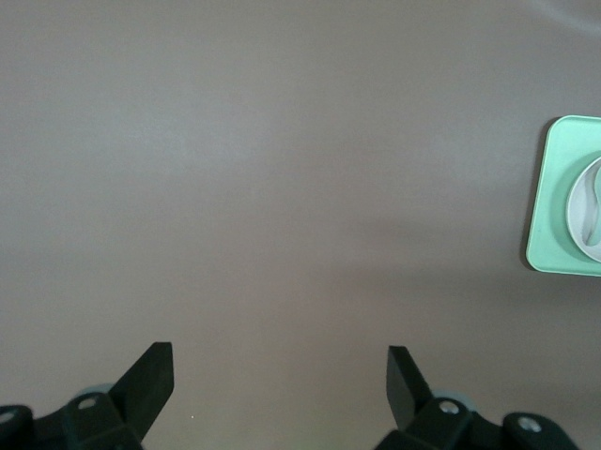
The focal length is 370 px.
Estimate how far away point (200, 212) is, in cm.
61.8
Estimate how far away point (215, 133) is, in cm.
60.1
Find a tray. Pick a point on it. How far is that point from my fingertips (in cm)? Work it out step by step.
Where the fingertips would meet: at (280, 366), depth ~ 16.4 cm
Tray: at (550, 202), depth ~ 61.6 cm
Ahead = object depth - fingertip depth = 61.6 - 16.4 = 45.2 cm
Right of the fingertips ~ 43.2 cm
Down from the fingertips ~ -10.8 cm
Straight-line distance = sqrt(ahead**2 + right**2 + down**2) = sqrt(45.2**2 + 43.2**2 + (-10.8)**2) = 63.5 cm
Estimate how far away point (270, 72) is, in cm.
59.0
